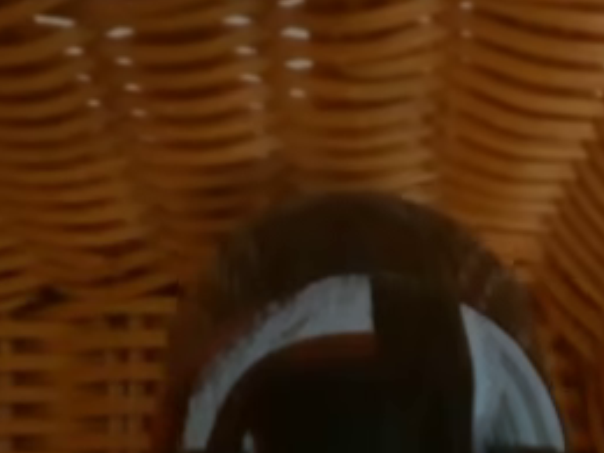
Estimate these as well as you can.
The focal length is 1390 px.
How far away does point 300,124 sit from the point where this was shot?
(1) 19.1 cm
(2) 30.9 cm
(1)
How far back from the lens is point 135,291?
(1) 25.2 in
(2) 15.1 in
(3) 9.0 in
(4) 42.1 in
(3)
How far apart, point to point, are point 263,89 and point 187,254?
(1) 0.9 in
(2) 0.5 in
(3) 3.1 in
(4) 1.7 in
(4)
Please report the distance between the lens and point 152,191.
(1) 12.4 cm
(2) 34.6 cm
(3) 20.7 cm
(3)
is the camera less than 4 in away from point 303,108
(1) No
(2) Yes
(1)
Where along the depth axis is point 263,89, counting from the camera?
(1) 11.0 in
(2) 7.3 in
(2)
